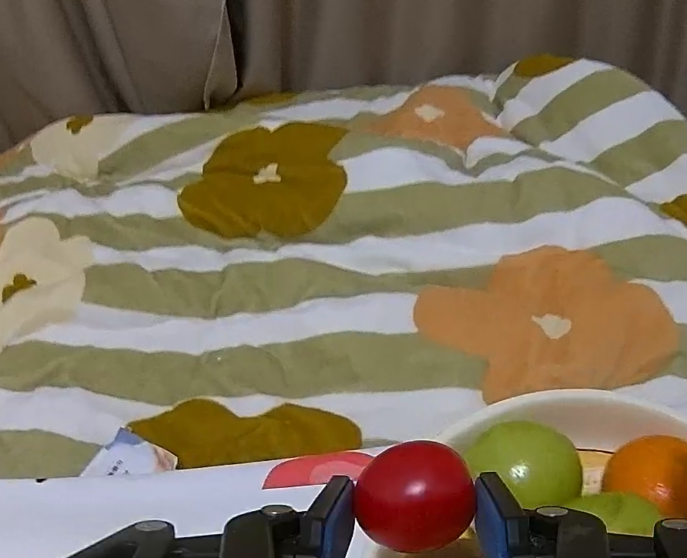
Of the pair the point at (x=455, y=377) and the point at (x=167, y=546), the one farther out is the point at (x=455, y=377).
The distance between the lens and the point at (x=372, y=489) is 13.7 cm.
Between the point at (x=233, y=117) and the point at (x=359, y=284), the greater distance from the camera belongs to the point at (x=233, y=117).
